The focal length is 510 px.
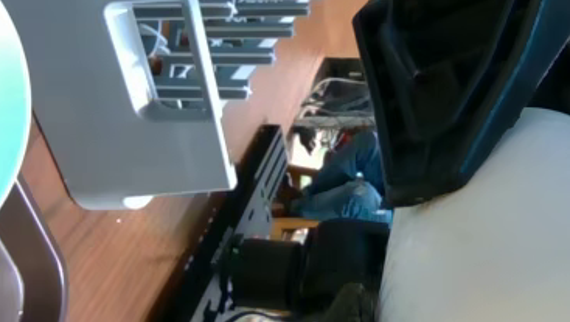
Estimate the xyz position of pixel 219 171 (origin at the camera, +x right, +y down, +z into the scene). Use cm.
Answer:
(-3.4, 0.6, 28.8)

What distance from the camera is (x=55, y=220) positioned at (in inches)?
12.30

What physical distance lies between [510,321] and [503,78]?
5.3 cm

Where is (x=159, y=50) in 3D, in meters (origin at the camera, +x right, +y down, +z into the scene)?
(-0.088, -0.079, 0.376)

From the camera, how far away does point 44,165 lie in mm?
303

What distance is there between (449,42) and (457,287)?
74mm

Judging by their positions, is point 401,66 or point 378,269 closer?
point 401,66

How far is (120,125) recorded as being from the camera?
285 mm

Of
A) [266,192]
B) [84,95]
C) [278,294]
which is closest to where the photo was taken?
[84,95]

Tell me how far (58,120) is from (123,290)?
140 millimetres

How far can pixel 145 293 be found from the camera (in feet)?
1.321

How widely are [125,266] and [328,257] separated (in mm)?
151

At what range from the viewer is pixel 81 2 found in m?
0.249

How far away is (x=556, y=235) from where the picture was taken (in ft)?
0.227

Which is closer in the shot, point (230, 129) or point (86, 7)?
point (86, 7)

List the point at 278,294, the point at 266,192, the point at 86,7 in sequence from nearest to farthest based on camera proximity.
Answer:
the point at 86,7 → the point at 278,294 → the point at 266,192

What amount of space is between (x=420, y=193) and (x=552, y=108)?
0.072m

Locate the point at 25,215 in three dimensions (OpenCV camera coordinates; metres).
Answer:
(-0.128, 0.027, 0.281)

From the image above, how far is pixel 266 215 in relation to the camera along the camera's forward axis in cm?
56.9

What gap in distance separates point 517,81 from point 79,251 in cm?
29.9

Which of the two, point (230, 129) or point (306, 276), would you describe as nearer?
point (306, 276)

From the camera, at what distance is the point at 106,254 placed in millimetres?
357

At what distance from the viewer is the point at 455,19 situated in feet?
0.405
